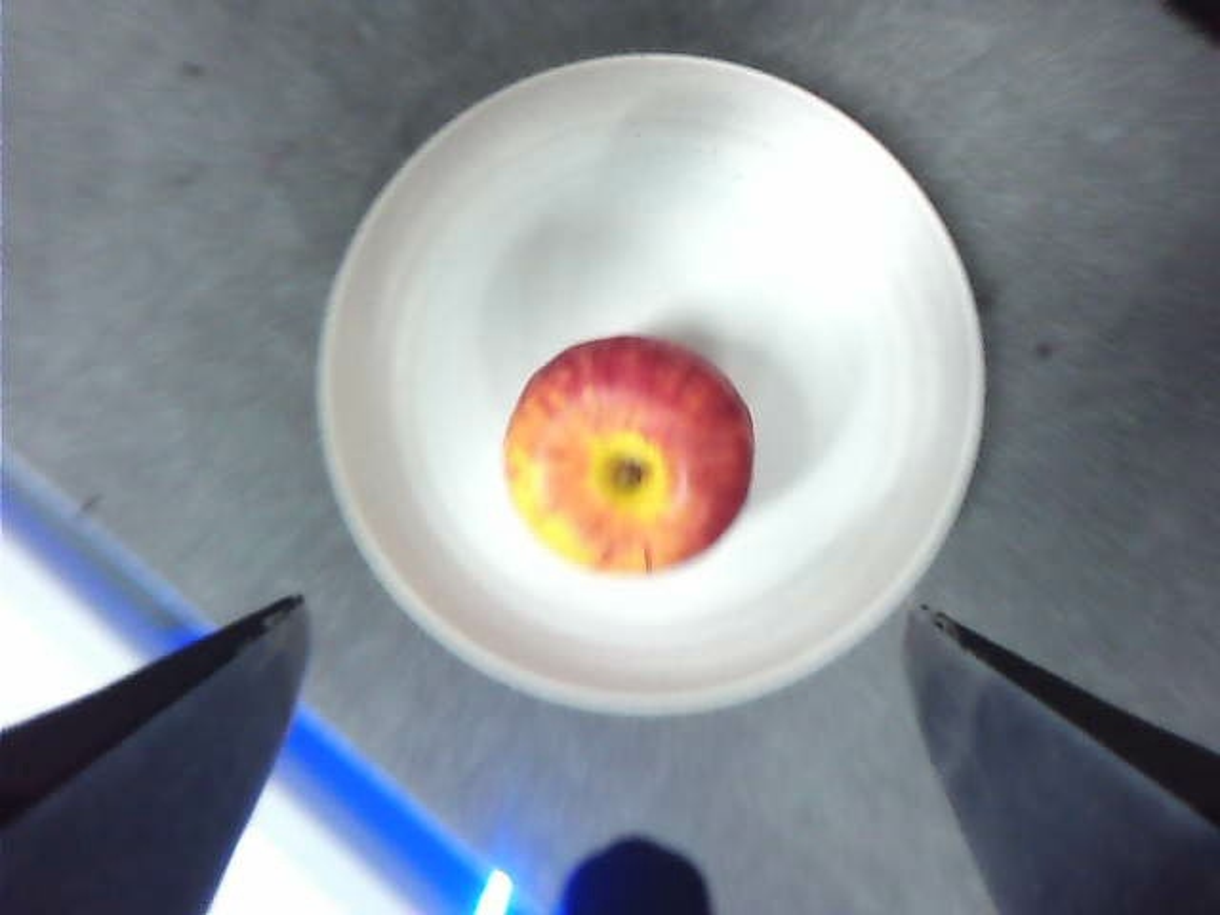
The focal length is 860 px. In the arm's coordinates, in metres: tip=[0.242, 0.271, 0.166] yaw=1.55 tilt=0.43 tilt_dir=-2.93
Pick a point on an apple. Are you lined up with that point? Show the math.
Apple: pixel (630, 439)
Going straight down, the gripper lands at: (659, 569)
Offset right in the picture ≈ -0.008 m
Offset up in the picture ≈ 0.035 m
Picture right, in the arm's axes = (cos(yaw), sin(yaw)) = (cos(1.55), sin(1.55)) = (0.021, 1.000)
Picture up, in the arm's axes = (-sin(yaw), cos(yaw)) = (-1.000, 0.021)
Move = offset right * picture right + offset up * picture up = -0.008 * (0.021, 1.000) + 0.035 * (-1.000, 0.021) = (-0.035, -0.007) m
Goal = tip + move = (0.242, 0.271) + (-0.035, -0.007) = (0.207, 0.264) m
Distance to move = sqrt((-0.035)^2 + (-0.007)^2) = 0.036 m
Lined up (within 0.02 m)? 0.036 >= 0.02, so no
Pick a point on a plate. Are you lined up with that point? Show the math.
Plate: pixel (692, 201)
Going straight down, the gripper lands at: (659, 569)
Offset right in the picture ≈ 0.006 m
Offset up in the picture ≈ 0.117 m
Picture right, in the arm's axes = (cos(yaw), sin(yaw)) = (cos(1.55), sin(1.55)) = (0.021, 1.000)
Picture up, in the arm's axes = (-sin(yaw), cos(yaw)) = (-1.000, 0.021)
Move = offset right * picture right + offset up * picture up = 0.006 * (0.021, 1.000) + 0.117 * (-1.000, 0.021) = (-0.117, 0.008) m
Goal = tip + move = (0.242, 0.271) + (-0.117, 0.008) = (0.125, 0.279) m
Distance to move = sqrt((-0.117)^2 + 0.008^2) = 0.117 m
Lined up (within 0.02 m)? 0.117 >= 0.02, so no
